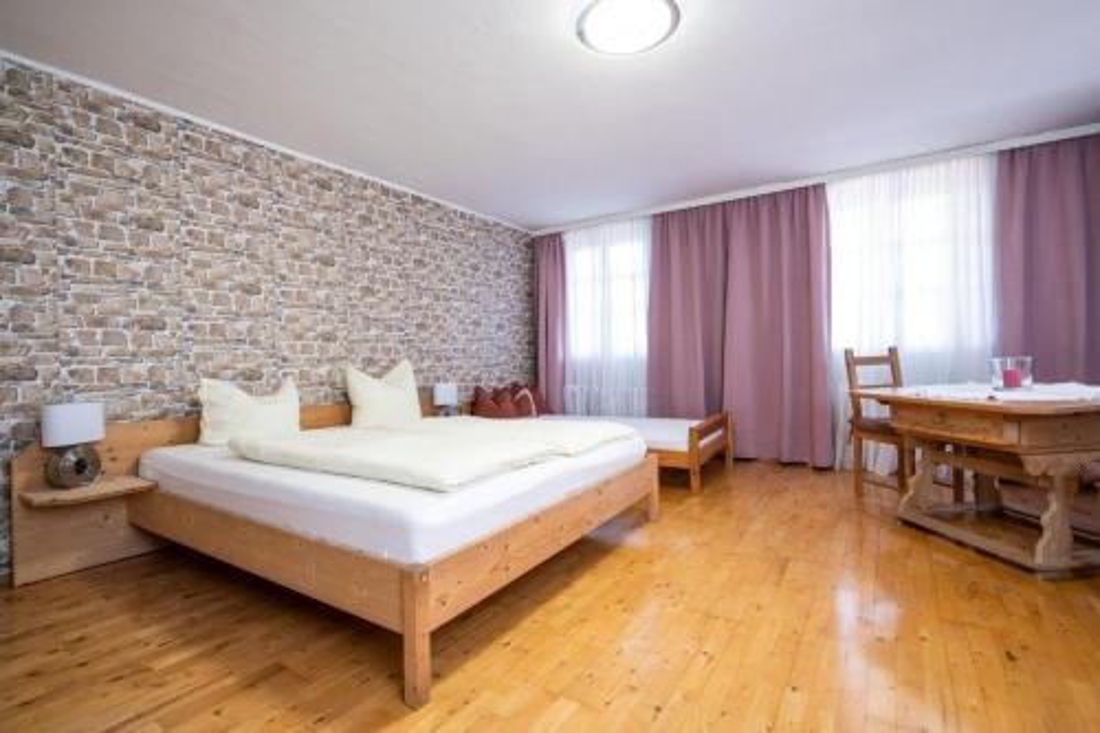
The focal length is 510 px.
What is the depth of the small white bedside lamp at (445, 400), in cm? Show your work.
Edges: (445, 381), (445, 416)
Physical span ≈ 29.7 cm
Span in the image = 416 − 381 = 35 px
Distance from the camera = focal length × physical span ÷ span in the image = 510 × 29.7 ÷ 35 = 432.8 cm
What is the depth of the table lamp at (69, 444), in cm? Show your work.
Edges: (73, 401), (73, 488)
Physical span ≈ 40.4 cm
Span in the image = 488 − 401 = 87 px
Distance from the camera = focal length × physical span ÷ span in the image = 510 × 40.4 ÷ 87 = 236.8 cm
